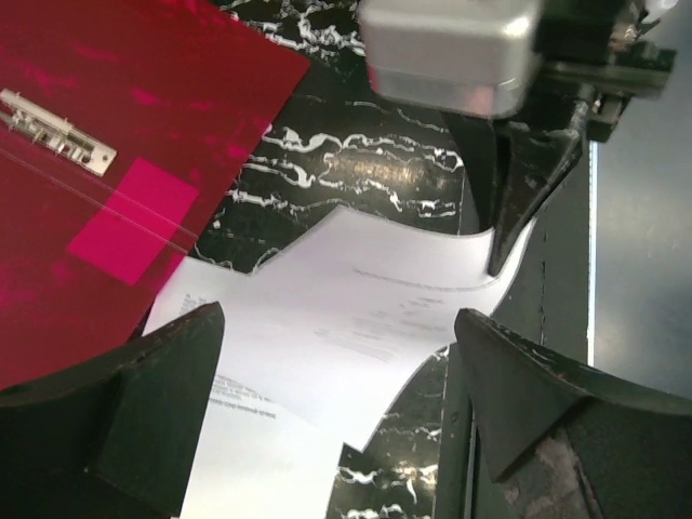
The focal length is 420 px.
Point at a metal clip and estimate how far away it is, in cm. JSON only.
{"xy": [49, 130], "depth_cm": 40.6}
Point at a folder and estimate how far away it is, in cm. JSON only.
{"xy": [137, 103], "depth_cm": 42.9}
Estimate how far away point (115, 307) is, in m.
0.39
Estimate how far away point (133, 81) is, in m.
0.43
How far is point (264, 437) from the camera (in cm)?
39.3
